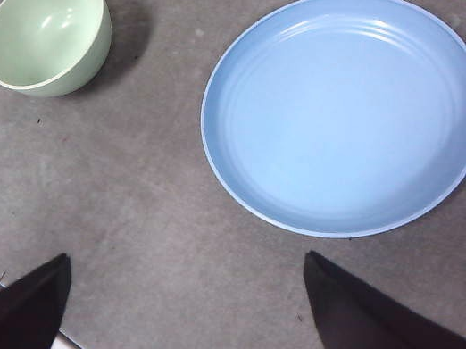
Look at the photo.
How far is the plate at x=337, y=112 laterally from where the fingertips are? No need to be exact.
Answer:
0.12 meters right
How far is the bowl at x=45, y=32 laterally from where the fingertips are? No need to be exact.
Answer:
0.15 meters left
tell me up or down in the wrist image to point at the bowl at x=45, y=32
Answer:
up
